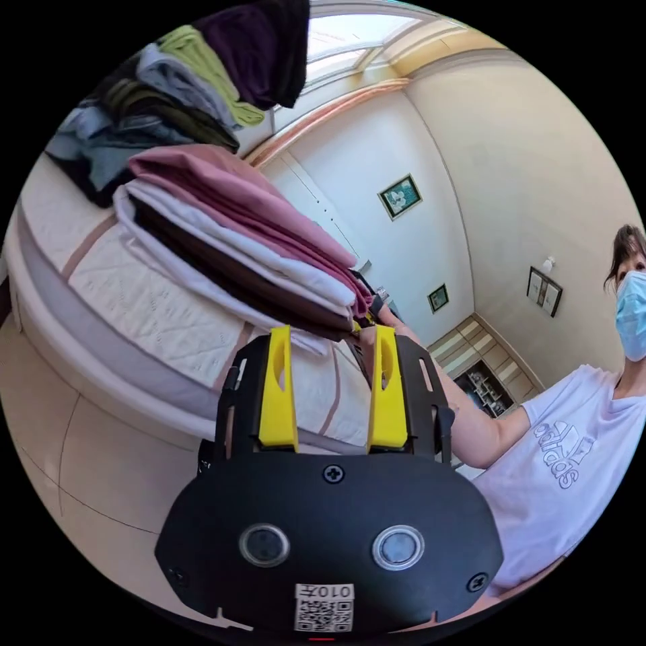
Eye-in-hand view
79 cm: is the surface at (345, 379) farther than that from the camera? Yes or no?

no

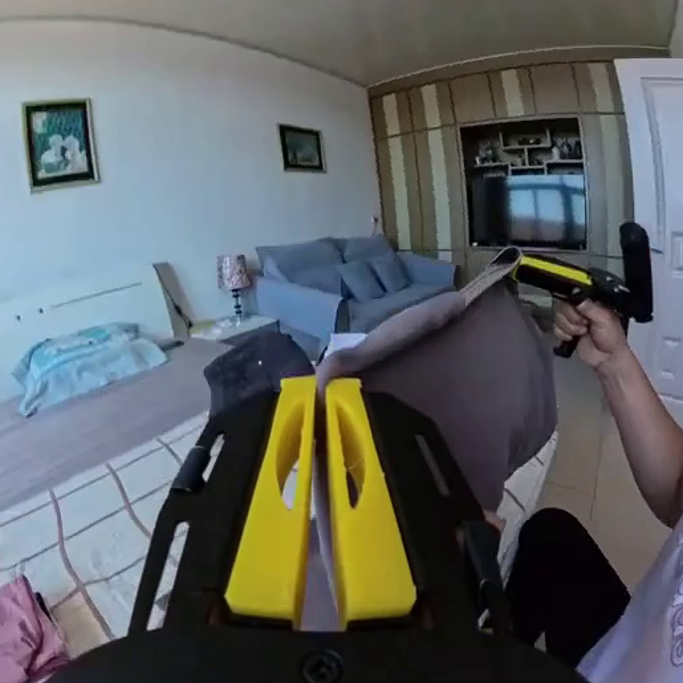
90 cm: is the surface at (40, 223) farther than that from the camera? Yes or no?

yes

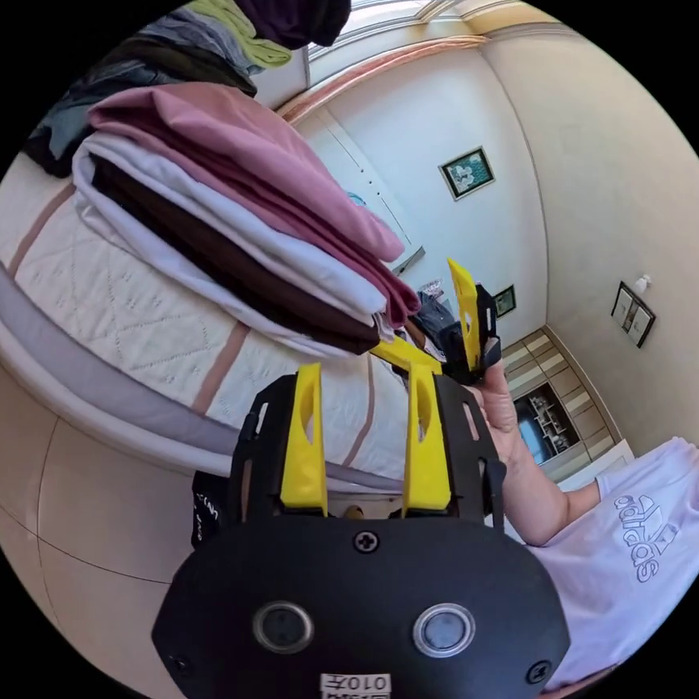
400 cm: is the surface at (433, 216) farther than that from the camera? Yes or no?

no

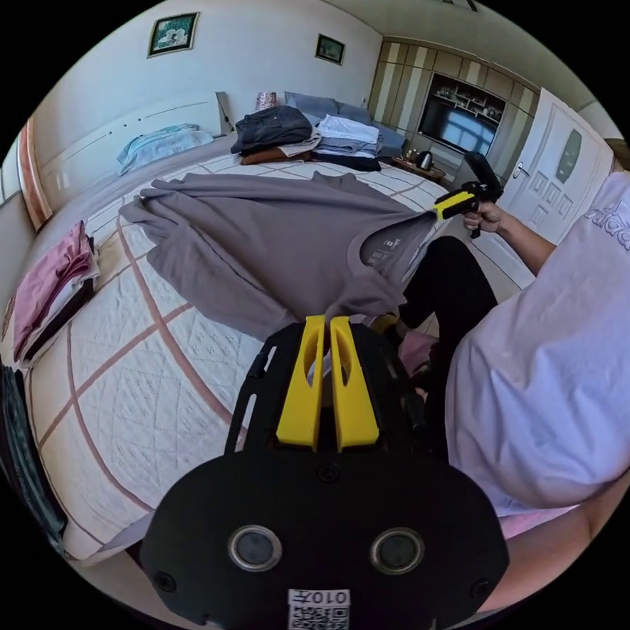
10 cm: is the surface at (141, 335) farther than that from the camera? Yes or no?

yes

